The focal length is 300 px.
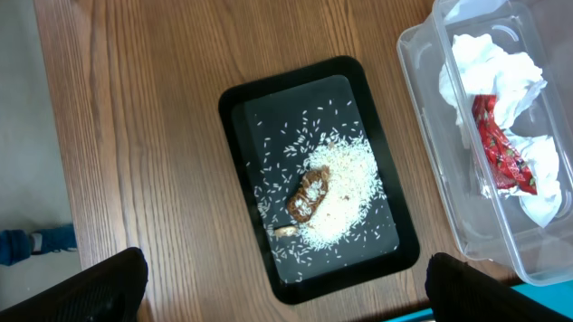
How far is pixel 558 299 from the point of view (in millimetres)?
387

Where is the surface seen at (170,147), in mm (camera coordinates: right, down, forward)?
(-155, -18, 394)

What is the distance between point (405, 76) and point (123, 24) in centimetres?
39.5

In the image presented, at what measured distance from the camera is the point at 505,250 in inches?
11.71

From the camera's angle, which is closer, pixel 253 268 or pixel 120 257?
pixel 120 257

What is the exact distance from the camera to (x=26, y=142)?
1.21 m

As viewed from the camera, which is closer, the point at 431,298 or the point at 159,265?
the point at 431,298

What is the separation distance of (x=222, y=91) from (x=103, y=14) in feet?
0.65

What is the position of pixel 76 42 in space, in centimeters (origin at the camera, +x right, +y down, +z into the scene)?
(-28.8, -16.3, 40.1)

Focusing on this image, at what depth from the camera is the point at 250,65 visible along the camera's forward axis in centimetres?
40.2

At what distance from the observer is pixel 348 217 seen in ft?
1.27

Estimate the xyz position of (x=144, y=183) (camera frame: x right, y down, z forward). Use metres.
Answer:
(-0.189, 0.030, 0.391)

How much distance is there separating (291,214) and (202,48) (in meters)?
0.26

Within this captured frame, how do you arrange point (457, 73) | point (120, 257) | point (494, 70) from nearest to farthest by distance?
point (120, 257), point (457, 73), point (494, 70)

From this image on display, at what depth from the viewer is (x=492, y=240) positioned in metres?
0.38

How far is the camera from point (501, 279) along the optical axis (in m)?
0.39

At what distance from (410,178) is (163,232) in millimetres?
338

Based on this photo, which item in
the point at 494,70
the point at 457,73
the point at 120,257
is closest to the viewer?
the point at 120,257

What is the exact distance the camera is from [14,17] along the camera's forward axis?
123.6cm

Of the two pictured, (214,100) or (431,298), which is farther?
(214,100)

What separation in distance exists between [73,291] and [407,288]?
40.9 centimetres

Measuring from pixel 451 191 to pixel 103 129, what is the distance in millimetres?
475

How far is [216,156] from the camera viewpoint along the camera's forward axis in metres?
0.39
